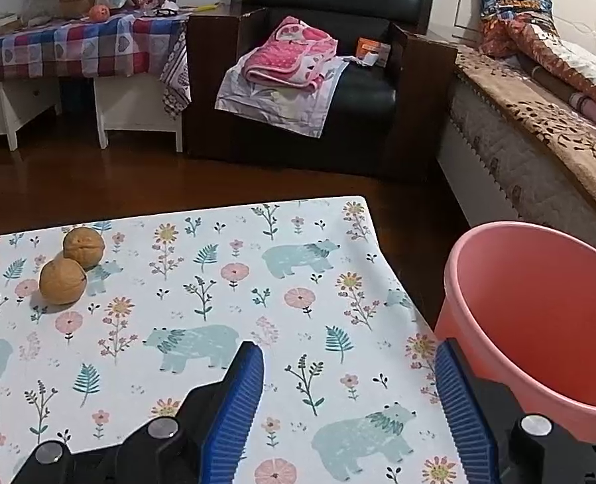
Depth check: which is nearer the camera, point [452, 319] or point [395, 48]? Return JSON. Answer: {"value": "point [452, 319]"}
Where along the depth axis is point [245, 185], counting from the camera in cm? Return JSON. Answer: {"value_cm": 138.9}
distance camera point [276, 414]
Report lengths in cm. Return JSON. Answer: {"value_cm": 23.3}
